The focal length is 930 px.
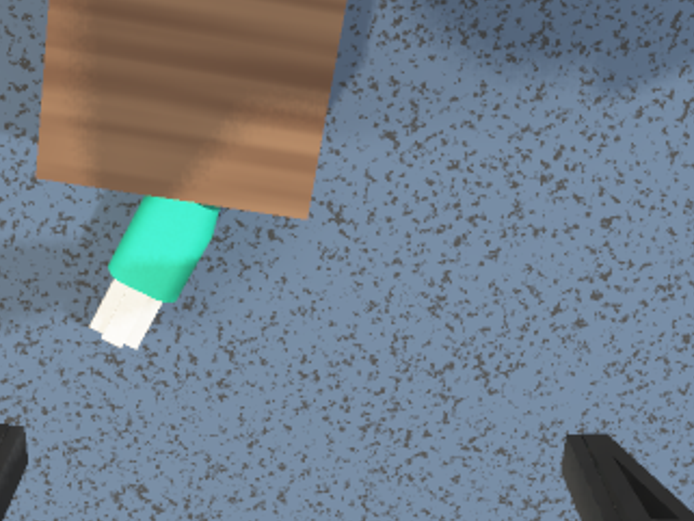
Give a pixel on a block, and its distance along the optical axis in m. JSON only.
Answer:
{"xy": [191, 48], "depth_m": 0.148}

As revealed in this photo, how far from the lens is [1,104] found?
196mm

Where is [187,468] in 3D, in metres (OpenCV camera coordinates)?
(-0.040, 0.052, 0.235)

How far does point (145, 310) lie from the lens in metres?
0.21

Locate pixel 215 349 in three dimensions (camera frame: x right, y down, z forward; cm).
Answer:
(-3.1, 2.1, 22.3)

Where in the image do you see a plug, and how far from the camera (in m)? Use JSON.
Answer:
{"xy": [152, 264], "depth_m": 0.197}

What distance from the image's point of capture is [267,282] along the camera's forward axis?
0.22 metres

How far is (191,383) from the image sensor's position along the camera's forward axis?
0.23 metres

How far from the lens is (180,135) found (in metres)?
0.15

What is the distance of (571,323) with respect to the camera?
22.5 cm

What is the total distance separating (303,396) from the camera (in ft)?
0.75

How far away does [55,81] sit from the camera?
0.15 meters

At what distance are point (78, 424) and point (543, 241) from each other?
120 mm
